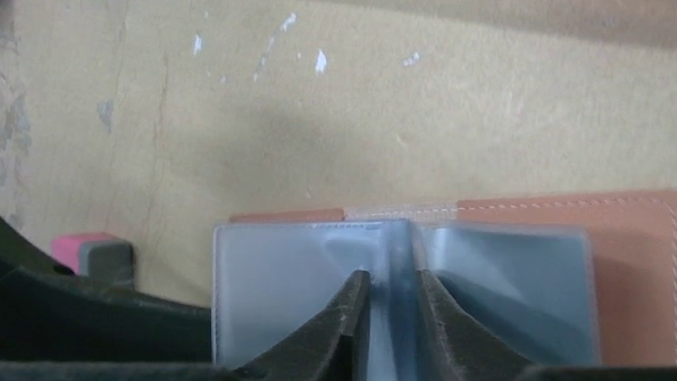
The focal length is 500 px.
**Question:** Moving the sleeve leaf at [395, 239] only sideways to close the gap with the eraser at [89, 254], does it go right or left?
**Answer:** left

**Question:** Would pulling the eraser at [89, 254] to the left bring it closer to the centre of the photo?
**Answer:** no

**Question:** Does `assert z(the eraser at [89, 254]) >= z(the sleeve leaf at [395, 239])` pass, with z the distance along the camera's optical axis?
**Answer:** yes

**Question:** Applying a synthetic depth-of-field filter focused right near the lens, which would lose less detail, the eraser at [89, 254] or the sleeve leaf at [395, 239]?
**Answer:** the sleeve leaf

